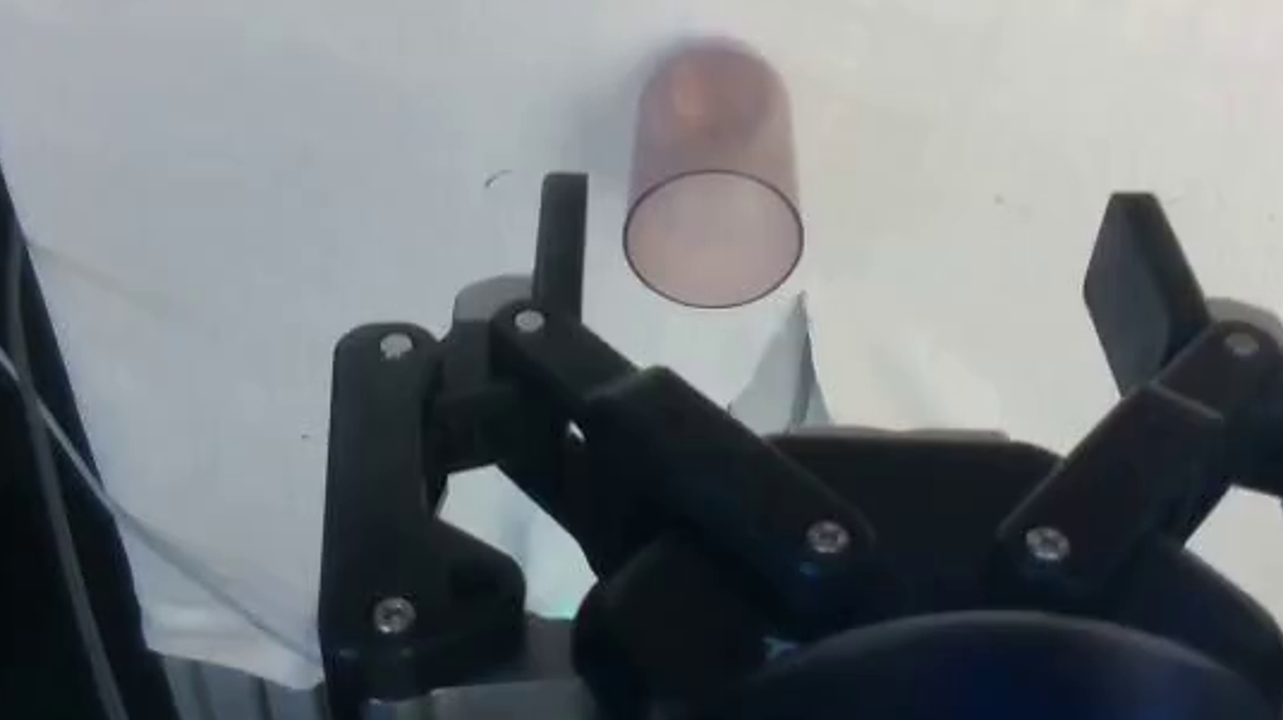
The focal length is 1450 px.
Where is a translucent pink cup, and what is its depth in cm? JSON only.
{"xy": [712, 182], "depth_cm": 52.9}
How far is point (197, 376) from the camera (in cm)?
75.2
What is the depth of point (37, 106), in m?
0.63
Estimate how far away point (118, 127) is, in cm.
63.9
